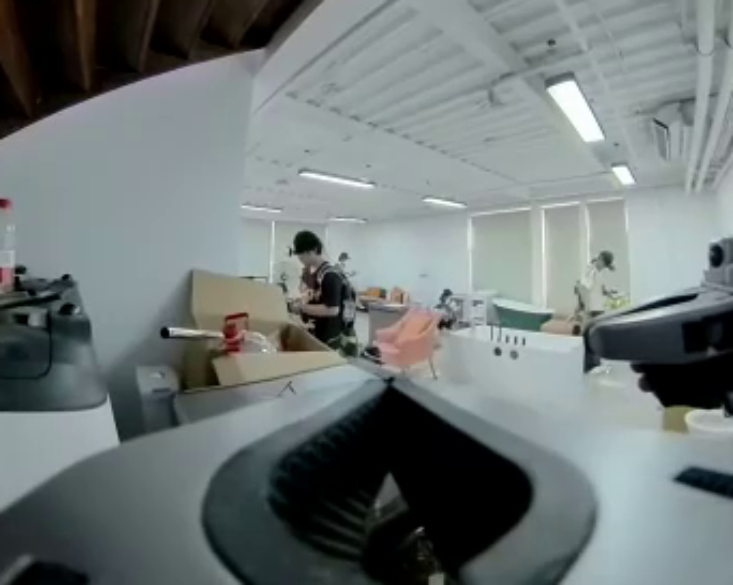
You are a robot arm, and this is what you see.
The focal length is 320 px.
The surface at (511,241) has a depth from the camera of 6.25 meters.
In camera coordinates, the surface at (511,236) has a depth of 6.24 meters.
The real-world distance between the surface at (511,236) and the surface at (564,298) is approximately 1.65 meters.
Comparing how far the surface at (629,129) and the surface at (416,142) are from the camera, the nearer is the surface at (629,129).
